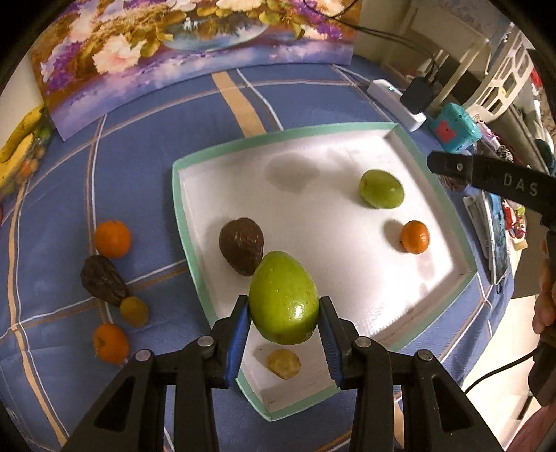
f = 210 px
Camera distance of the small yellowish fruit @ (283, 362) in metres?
~0.136 meters
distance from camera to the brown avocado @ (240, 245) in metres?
~0.149 meters
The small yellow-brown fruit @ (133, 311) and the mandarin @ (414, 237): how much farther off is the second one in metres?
~0.047 meters
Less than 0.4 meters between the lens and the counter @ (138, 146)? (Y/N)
Y
